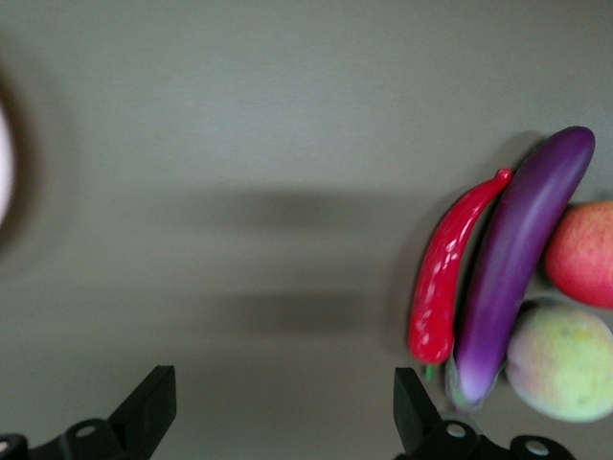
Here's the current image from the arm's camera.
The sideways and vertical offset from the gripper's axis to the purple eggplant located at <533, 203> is 6.4 inches right and 3.0 inches up.
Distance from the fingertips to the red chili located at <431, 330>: 6.1 inches.
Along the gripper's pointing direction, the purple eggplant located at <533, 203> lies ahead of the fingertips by 3.7 inches.
